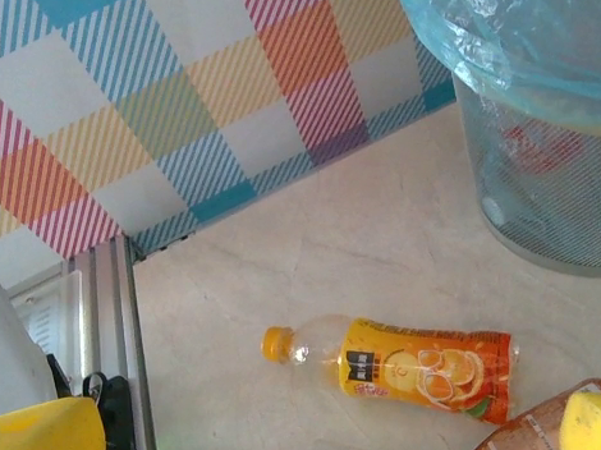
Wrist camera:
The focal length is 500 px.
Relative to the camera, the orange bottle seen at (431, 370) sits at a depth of 13.8in.
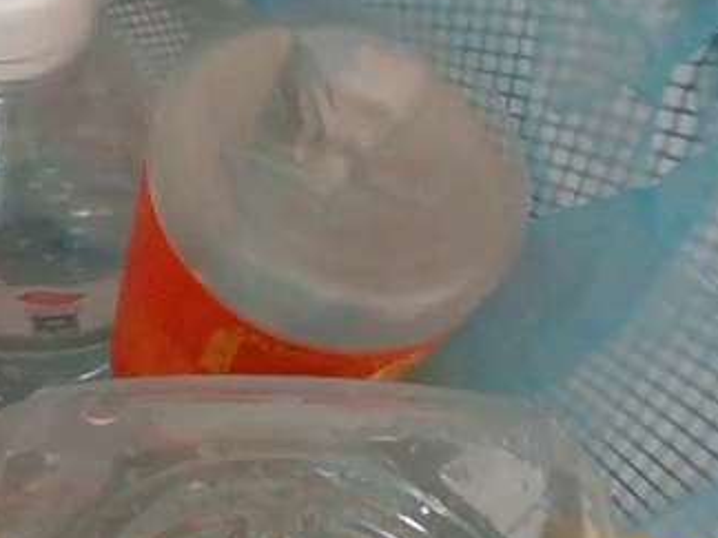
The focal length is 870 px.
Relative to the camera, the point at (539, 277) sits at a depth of 5.5in.
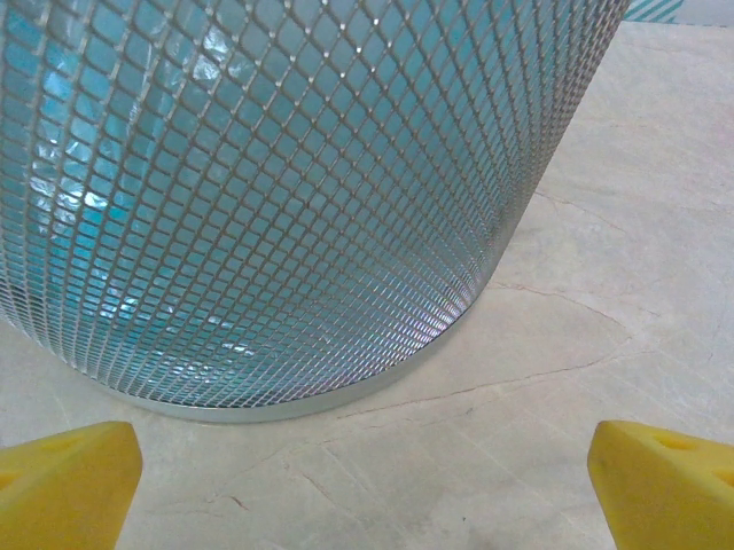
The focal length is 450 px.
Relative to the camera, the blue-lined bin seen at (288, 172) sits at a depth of 3.1in.
